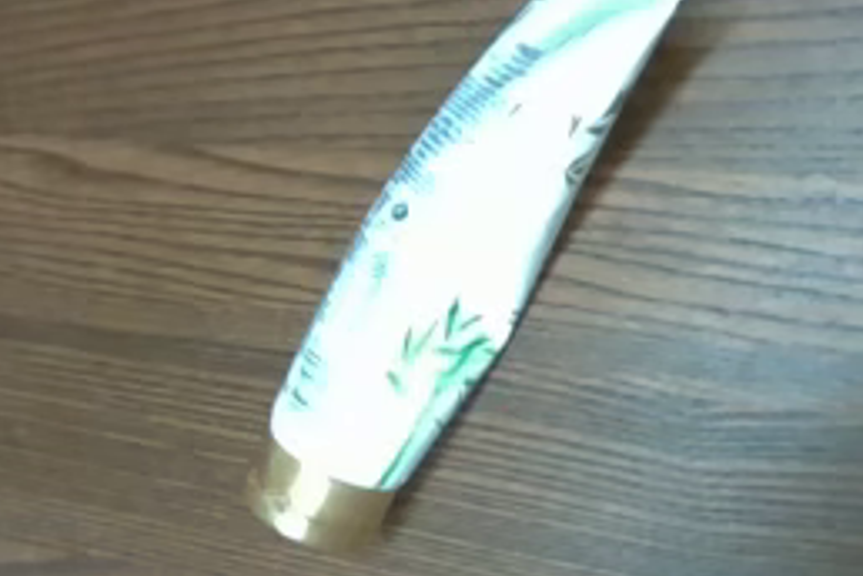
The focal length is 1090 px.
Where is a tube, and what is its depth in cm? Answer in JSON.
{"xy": [436, 276], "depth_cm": 33.5}
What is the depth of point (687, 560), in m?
0.353
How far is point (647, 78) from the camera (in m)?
0.354
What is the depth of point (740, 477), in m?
0.347
